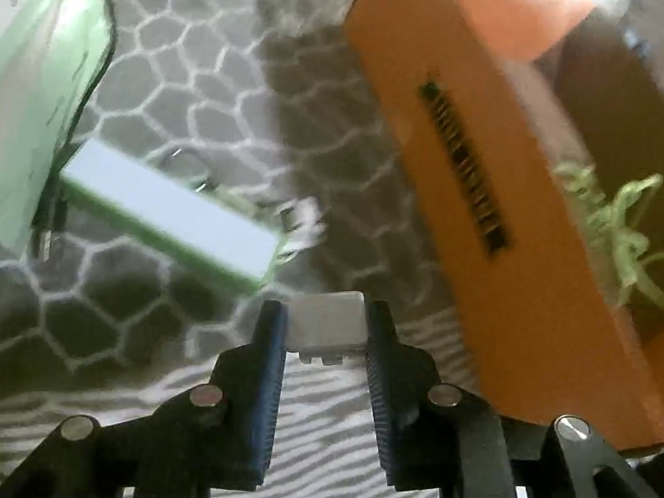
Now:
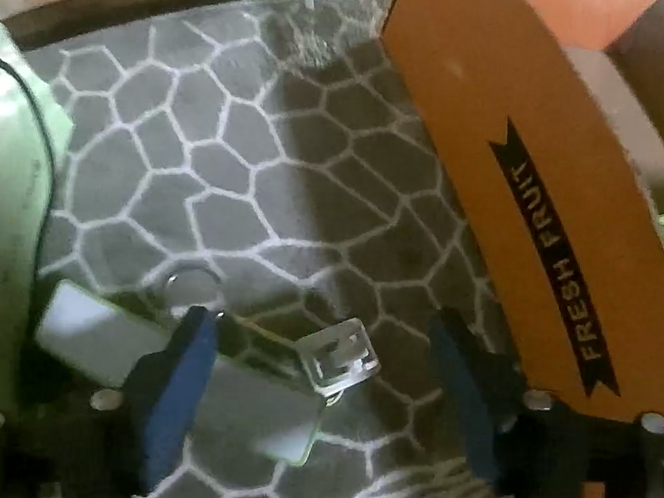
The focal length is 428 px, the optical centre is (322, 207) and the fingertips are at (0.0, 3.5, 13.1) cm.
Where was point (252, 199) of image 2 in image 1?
[236, 113]
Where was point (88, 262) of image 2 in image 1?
[105, 139]
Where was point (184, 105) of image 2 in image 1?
[191, 45]
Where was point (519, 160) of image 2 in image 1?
[438, 95]
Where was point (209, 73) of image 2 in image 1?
[212, 27]
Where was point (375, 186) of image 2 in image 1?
[331, 119]
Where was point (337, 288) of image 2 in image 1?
[296, 180]
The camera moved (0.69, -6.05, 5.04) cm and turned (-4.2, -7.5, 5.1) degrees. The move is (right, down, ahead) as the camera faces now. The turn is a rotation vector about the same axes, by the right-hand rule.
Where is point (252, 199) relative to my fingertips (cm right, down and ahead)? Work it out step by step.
Match in image 1: (236, 113)
Lens distortion: small
Without the rotation = (236, 113) rotated by (4.2, 7.5, -5.1) degrees = (283, 87)
Shift in y = 87 - 199 = -112 px
Pixels from centre = 87 - 207 = -120 px
Depth = (focal length × move down - pixels from centre × move ahead) / shift = (428 × (-6.05) - (-120) × 5.04) / (-112) = (-2589.4 - (-604.8)) / (-112) = -1984.6 / (-112) = 17.7 cm
Right of the camera = (x - centre x) × depth / focal length = (252 - 322) × 17.7 / 428 = -2.9 cm
Down from the camera = (y - centre y) × depth / focal length = (199 - 207) × 17.7 / 428 = -0.3 cm
Offset = (right, down, depth) - fingertips = (-2.9, -0.3, 17.7) - (0.0, 3.5, 13.1) = (-2.9, -3.8, 4.6) cm
If I closed now, would that point be between the fingertips? no
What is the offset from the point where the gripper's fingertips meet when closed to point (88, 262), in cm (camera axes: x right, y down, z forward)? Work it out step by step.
Match in image 1: (105, 139)
Lens distortion: too large to triangulate
Estimated depth ≈ 14.8 cm
Right of the camera ≈ -9.1 cm
Down from the camera ≈ 2.1 cm
Offset = (right, down, depth) - fingertips = (-9.1, 2.1, 14.8) - (0.0, 3.5, 13.1) = (-9.1, -1.4, 1.7) cm
If I closed now, would that point be between the fingertips? no
